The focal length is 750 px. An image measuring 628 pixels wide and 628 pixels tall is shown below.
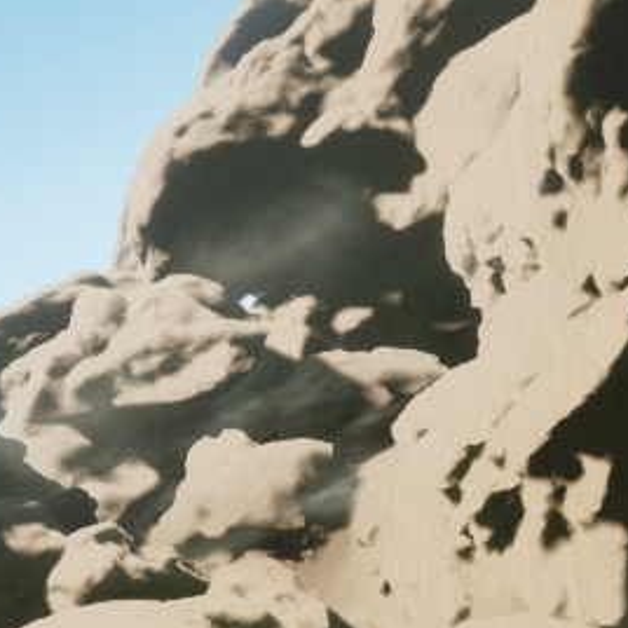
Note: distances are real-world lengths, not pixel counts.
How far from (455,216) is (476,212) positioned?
291cm

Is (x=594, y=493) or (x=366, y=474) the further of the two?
(x=366, y=474)

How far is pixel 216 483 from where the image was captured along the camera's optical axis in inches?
2844

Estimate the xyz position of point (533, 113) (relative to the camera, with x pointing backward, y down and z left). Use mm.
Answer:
(-48852, -12299, -13208)

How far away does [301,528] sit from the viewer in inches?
2679

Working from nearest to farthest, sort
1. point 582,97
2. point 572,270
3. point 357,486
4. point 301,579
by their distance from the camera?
point 582,97, point 572,270, point 301,579, point 357,486

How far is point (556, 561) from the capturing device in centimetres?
4288

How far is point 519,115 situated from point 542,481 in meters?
34.7

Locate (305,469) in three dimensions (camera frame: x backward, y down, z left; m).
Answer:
(-73.18, 15.39, 1.21)

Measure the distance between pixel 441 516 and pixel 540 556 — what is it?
10567mm

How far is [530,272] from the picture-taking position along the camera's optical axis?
58958 millimetres

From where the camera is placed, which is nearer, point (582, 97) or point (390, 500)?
point (582, 97)

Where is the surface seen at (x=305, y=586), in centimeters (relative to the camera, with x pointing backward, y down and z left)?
(-5631, 2074, 92)

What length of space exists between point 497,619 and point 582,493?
10174 millimetres

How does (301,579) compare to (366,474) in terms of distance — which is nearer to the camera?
(301,579)

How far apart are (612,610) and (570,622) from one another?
3.18m

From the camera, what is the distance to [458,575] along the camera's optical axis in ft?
161

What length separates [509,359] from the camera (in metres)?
50.6

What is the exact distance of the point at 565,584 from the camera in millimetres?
42090

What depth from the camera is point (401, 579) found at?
171 ft

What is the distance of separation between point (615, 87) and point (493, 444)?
68.2 ft

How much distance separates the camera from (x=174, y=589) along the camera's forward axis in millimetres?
56077

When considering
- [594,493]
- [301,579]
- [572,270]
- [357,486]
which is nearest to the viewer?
[594,493]
